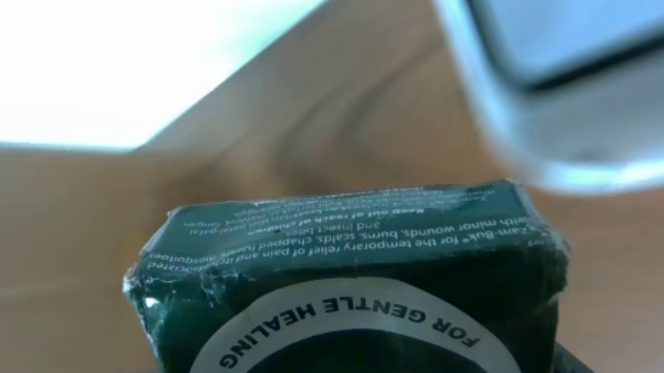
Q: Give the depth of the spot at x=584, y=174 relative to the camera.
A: 176 mm.
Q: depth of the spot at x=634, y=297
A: 165 mm.
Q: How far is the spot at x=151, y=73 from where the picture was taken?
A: 473 mm.
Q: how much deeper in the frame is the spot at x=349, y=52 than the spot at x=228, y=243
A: 243 mm.
